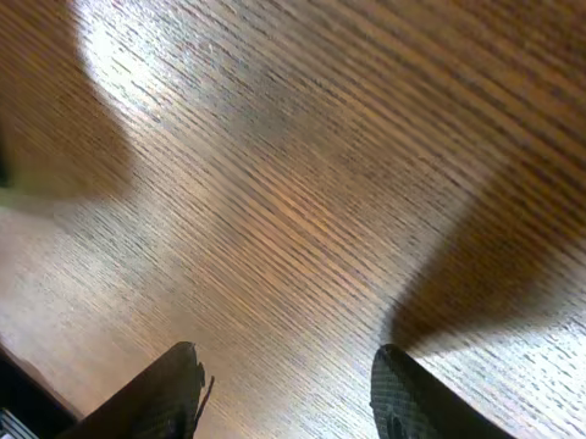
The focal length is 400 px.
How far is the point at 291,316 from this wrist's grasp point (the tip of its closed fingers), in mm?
17

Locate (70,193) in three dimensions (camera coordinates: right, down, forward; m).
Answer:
(-0.075, -0.009, 0.131)

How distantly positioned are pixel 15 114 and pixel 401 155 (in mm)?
122

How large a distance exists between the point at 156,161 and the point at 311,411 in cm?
9.2

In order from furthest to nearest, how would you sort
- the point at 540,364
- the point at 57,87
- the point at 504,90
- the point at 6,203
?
the point at 6,203, the point at 57,87, the point at 540,364, the point at 504,90

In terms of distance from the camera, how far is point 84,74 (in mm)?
102

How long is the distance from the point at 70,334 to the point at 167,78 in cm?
15.6

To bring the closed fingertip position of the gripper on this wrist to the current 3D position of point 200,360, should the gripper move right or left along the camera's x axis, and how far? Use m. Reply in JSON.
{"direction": "left", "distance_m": 0.032}

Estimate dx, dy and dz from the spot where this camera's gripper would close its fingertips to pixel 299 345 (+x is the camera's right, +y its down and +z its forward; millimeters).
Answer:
(4, 2, 20)

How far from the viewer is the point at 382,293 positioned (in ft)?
0.30

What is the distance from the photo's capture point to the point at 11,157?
138 millimetres

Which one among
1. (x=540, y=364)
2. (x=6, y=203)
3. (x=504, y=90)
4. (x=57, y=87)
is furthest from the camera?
(x=6, y=203)

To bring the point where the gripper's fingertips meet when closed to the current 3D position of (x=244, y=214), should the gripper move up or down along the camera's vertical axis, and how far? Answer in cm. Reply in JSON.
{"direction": "up", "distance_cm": 3.6}

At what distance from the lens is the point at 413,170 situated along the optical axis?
0.07 m

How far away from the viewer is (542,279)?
0.243 feet

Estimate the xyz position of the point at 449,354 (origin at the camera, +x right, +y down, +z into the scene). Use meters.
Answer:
(0.036, 0.031, 0.092)

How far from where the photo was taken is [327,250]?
0.09 metres

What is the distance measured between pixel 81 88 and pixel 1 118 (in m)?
0.05

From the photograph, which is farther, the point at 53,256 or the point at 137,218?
the point at 53,256

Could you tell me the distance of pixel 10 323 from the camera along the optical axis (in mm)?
226

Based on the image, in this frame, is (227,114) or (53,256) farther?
(53,256)

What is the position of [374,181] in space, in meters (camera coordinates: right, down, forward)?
(0.016, -0.008, 0.080)

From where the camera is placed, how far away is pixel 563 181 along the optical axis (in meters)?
0.07

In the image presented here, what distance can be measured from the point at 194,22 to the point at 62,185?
0.08 metres

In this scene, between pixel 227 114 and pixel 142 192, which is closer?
pixel 227 114

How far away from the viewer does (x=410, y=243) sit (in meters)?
0.08
